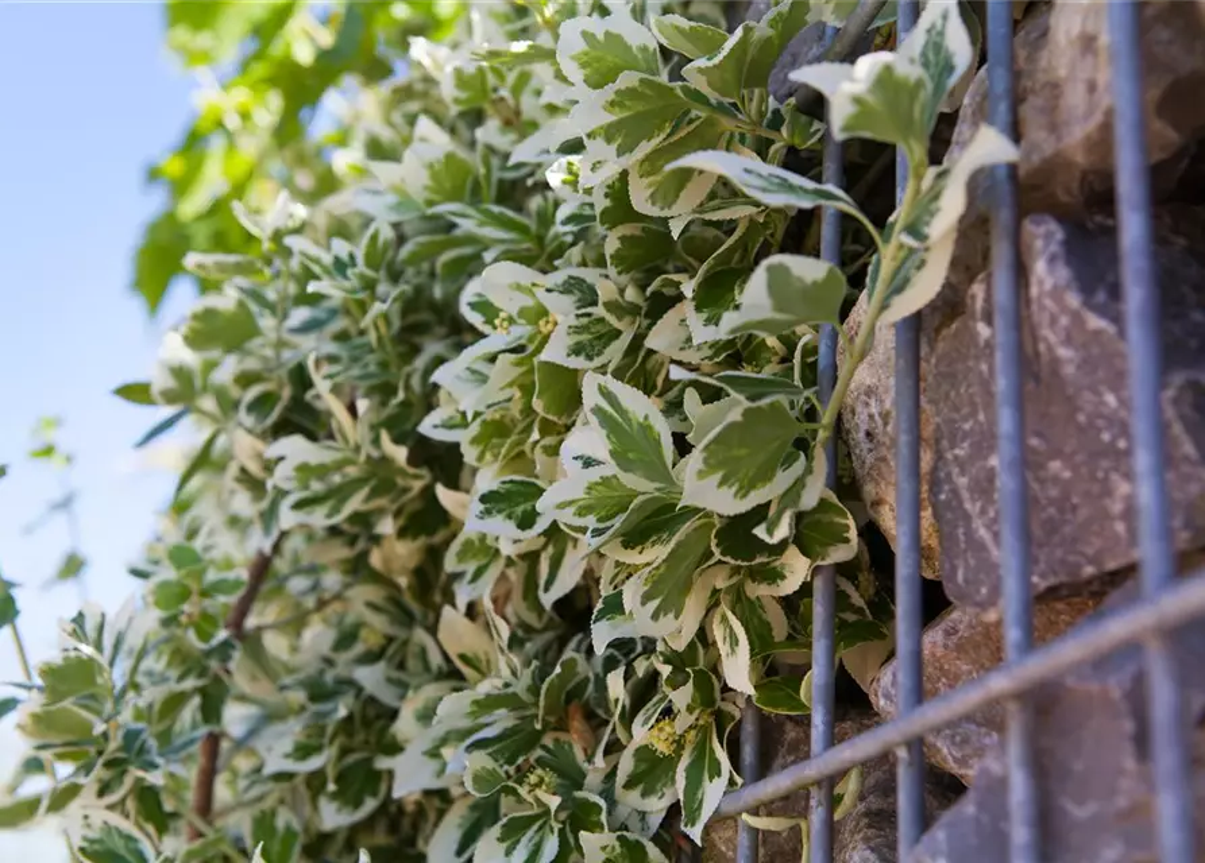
The camera is separated from the white-edged leaf near (769, 182) by 440 mm.
The camera depth at the green leaf near (937, 228) is 417 mm.
Between the surface at (551, 724) and the surface at (1190, 294), the object deeper in the scene is the surface at (551, 724).
The estimated depth of the surface at (1077, 289) from the camera is 407 mm.
The surface at (548, 724) appears at a camera distance of 591 mm.
The distance of the white-edged leaf near (769, 182) from the green leaf near (937, 228) is about 47 mm.
